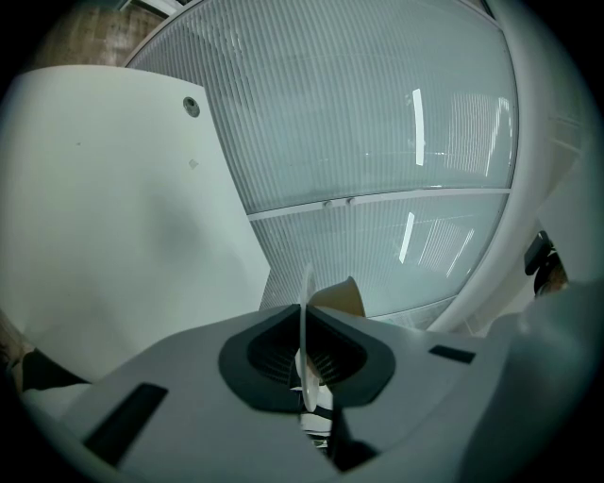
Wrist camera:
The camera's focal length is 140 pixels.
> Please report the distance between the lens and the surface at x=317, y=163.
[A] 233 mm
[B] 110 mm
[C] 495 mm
[C] 495 mm
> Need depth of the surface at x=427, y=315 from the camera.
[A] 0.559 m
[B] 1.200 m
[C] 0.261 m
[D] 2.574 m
[B] 1.200 m
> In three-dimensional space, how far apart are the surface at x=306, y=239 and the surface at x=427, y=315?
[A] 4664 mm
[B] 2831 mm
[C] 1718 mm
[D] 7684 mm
[C] 1718 mm
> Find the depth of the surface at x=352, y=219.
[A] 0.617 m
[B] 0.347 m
[A] 0.617 m
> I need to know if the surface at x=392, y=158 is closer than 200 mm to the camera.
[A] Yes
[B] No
[B] No
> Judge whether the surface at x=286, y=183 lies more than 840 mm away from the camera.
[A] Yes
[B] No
[B] No
